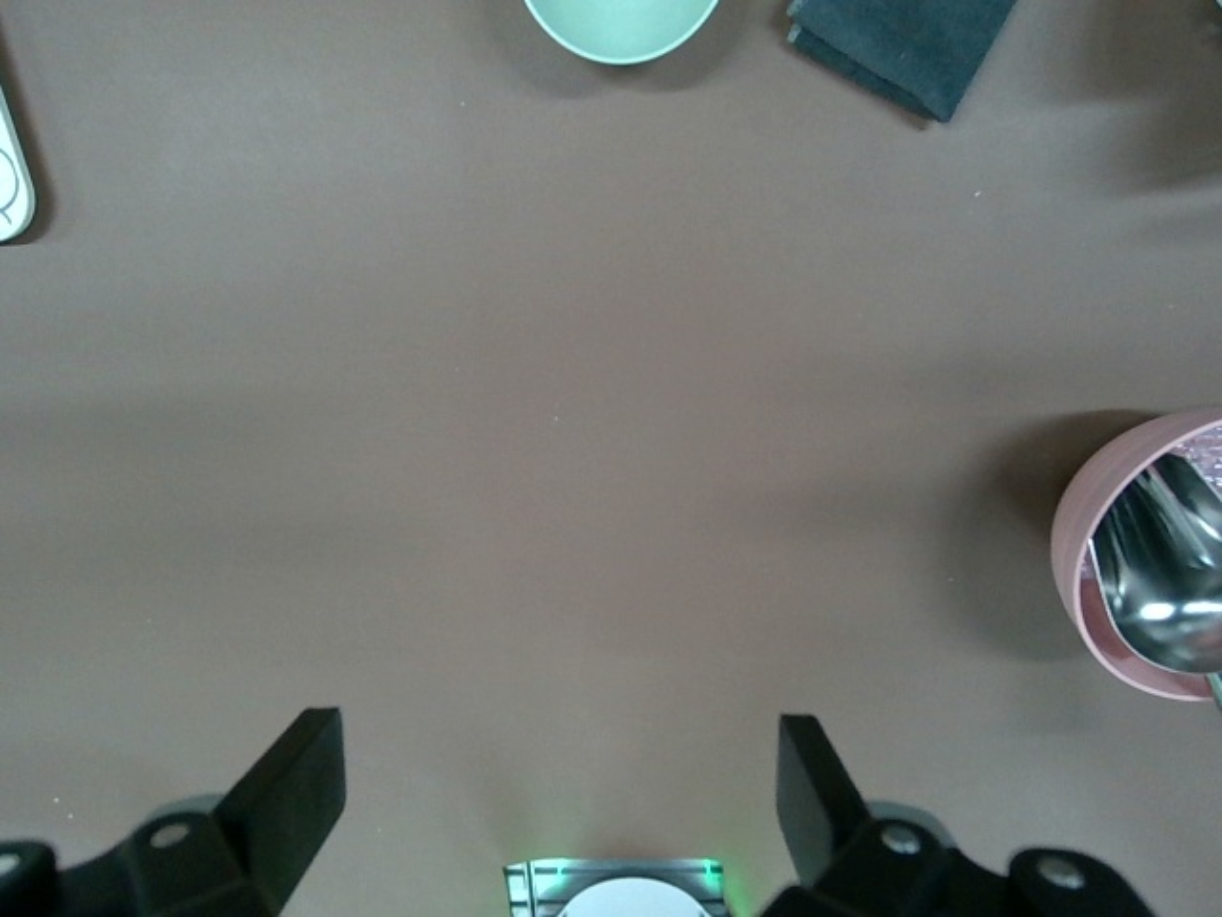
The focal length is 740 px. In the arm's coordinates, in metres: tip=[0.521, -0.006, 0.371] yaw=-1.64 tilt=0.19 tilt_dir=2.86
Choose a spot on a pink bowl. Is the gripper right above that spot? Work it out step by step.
Pink bowl: at (1117, 463)
Spot straight below the gripper: (615, 390)
Offset right in the image ≈ 0.320 m
Offset up in the image ≈ -0.035 m
Image right, in the arm's axes = (cos(yaw), sin(yaw)) = (cos(-1.64), sin(-1.64)) = (-0.069, -0.998)
Image up, in the arm's axes = (-sin(yaw), cos(yaw)) = (0.998, -0.069)
Move = offset right × image right + offset up × image up = 0.320 × (-0.069, -0.998) + (-0.035) × (0.998, -0.069) = (-0.057, -0.317) m
Goal = tip + move = (0.521, -0.006) + (-0.057, -0.317) = (0.464, -0.323) m
Distance to move = √((-0.057)² + (-0.317)²) = 0.322 m
Lined up (within 0.02 m)? 0.322 ≥ 0.02, so no
